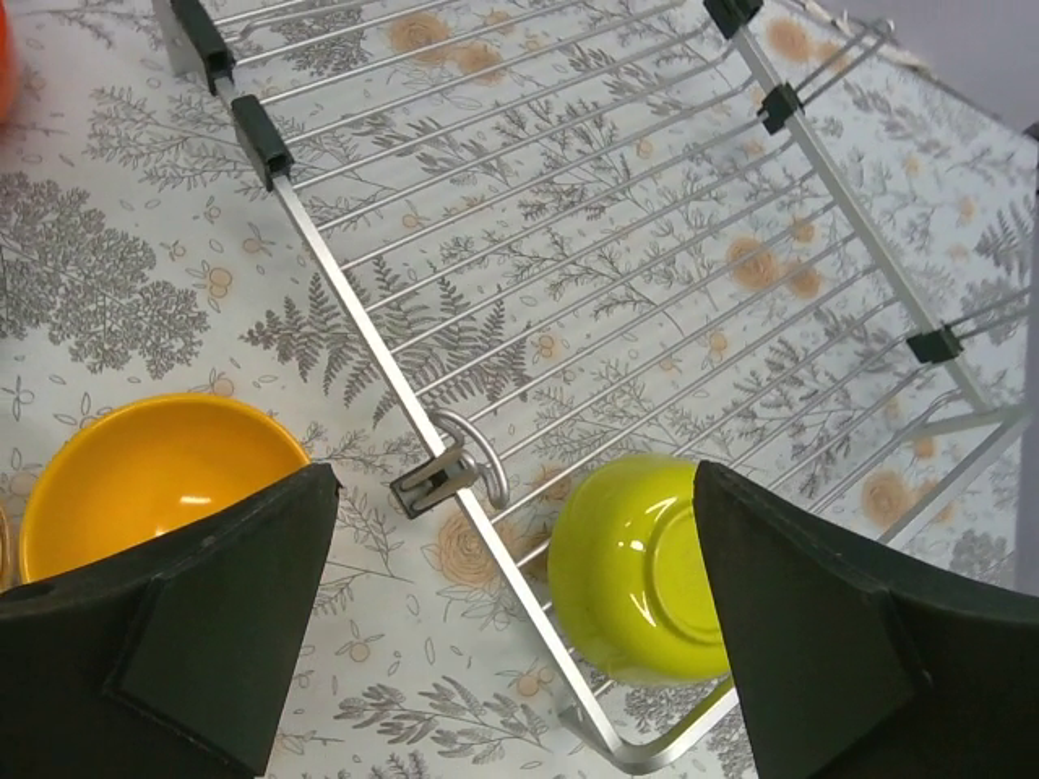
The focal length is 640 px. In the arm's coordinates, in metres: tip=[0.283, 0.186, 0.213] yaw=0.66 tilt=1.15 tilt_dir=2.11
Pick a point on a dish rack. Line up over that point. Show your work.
Dish rack: pixel (582, 292)
Where the gripper would land: (423, 526)
Gap right in the image ≈ 0.090 m
Gap up in the image ≈ 0.143 m
Image right, in the arm's axes = (cos(yaw), sin(yaw)) = (cos(0.66), sin(0.66)) = (0.790, 0.613)
Image up, in the arm's axes = (-sin(yaw), cos(yaw)) = (-0.613, 0.790)
Move = gap right × image right + gap up × image up = 0.090 × (0.790, 0.613) + 0.143 × (-0.613, 0.790) = (-0.017, 0.168) m
Goal = tip + move = (0.283, 0.186) + (-0.017, 0.168) = (0.266, 0.354) m
Length of the move = √((-0.017)² + 0.168²) = 0.169 m
Lined up already (within 0.02 m)? 0.169 ≥ 0.02, so no
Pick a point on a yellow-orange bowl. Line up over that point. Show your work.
Yellow-orange bowl: pixel (164, 461)
Where the gripper would land: (423, 526)
Gap right in the image ≈ -0.119 m
Gap up in the image ≈ 0.024 m
Image right, in the arm's axes = (cos(yaw), sin(yaw)) = (cos(0.66), sin(0.66)) = (0.790, 0.613)
Image up, in the arm's axes = (-sin(yaw), cos(yaw)) = (-0.613, 0.790)
Move = gap right × image right + gap up × image up = -0.119 × (0.790, 0.613) + 0.024 × (-0.613, 0.790) = (-0.109, -0.054) m
Goal = tip + move = (0.283, 0.186) + (-0.109, -0.054) = (0.174, 0.132) m
Length of the move = √((-0.109)² + (-0.054)²) = 0.122 m
Lined up already (within 0.02 m)? 0.122 ≥ 0.02, so no
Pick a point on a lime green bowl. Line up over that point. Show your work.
Lime green bowl: pixel (633, 604)
Where the gripper would land: (423, 526)
Gap right in the image ≈ 0.077 m
Gap up in the image ≈ -0.034 m
Image right, in the arm's axes = (cos(yaw), sin(yaw)) = (cos(0.66), sin(0.66)) = (0.790, 0.613)
Image up, in the arm's axes = (-sin(yaw), cos(yaw)) = (-0.613, 0.790)
Move = gap right × image right + gap up × image up = 0.077 × (0.790, 0.613) + (-0.034) × (-0.613, 0.790) = (0.082, 0.020) m
Goal = tip + move = (0.283, 0.186) + (0.082, 0.020) = (0.365, 0.206) m
Length of the move = √(0.082² + 0.020²) = 0.084 m
Lined up already (within 0.02 m)? 0.084 ≥ 0.02, so no
